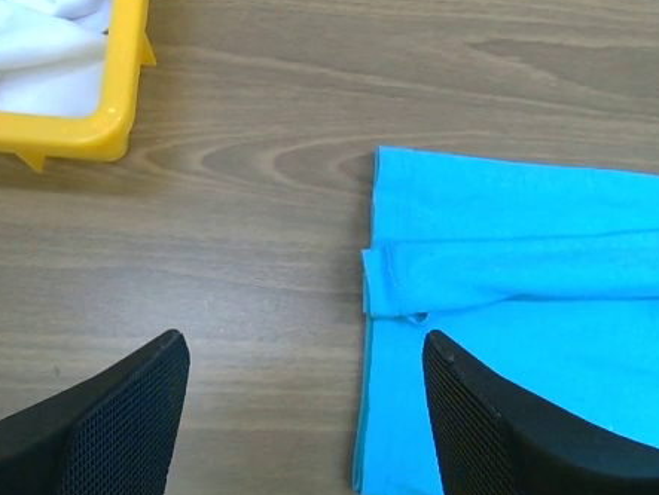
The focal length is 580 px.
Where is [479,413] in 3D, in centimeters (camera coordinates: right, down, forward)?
(2.5, 2.7, 9.5)

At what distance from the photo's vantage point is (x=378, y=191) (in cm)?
29.9

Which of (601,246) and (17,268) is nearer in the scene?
(17,268)

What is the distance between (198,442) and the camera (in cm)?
26.7

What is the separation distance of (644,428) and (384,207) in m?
0.173

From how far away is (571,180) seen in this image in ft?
1.026

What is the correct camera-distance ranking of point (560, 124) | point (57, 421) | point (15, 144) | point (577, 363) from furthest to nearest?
point (560, 124)
point (577, 363)
point (15, 144)
point (57, 421)

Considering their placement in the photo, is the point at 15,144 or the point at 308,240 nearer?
the point at 15,144

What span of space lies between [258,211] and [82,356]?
0.354ft

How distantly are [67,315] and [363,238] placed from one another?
5.80 inches

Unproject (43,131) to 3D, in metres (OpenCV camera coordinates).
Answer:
(-0.111, -0.045, 0.226)

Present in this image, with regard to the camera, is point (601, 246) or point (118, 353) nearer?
point (118, 353)

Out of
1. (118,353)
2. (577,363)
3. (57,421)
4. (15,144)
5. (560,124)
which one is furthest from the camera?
(560,124)

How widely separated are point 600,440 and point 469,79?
0.272 metres

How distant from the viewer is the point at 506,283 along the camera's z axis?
0.969 ft

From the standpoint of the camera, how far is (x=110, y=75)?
0.232 meters

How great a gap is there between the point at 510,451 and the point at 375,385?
20.1 cm

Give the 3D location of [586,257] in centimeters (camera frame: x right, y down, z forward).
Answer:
(13.5, 0.6, 30.5)

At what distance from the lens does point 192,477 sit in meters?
0.264

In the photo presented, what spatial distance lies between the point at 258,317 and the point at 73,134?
115mm

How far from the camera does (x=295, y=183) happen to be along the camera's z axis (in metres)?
0.297

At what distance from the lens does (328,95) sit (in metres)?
0.309

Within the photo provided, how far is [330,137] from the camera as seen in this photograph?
0.304m
